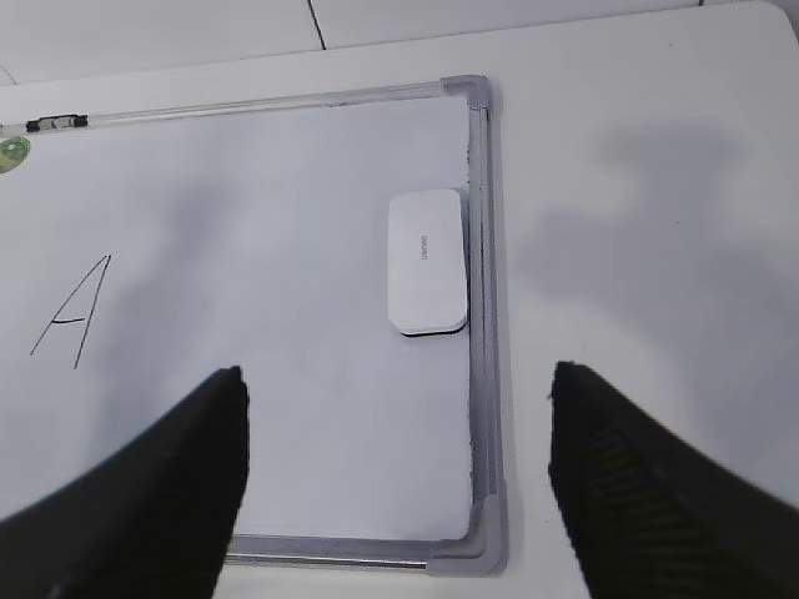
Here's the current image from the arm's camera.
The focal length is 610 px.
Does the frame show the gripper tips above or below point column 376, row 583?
In the frame, the gripper tips are above point column 376, row 583.

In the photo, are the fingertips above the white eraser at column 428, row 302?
No.

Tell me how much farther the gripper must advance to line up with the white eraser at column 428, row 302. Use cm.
The white eraser at column 428, row 302 is 31.6 cm ahead.

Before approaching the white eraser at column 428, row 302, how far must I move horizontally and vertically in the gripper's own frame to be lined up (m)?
It's 0.030 m right and 0.138 m down.

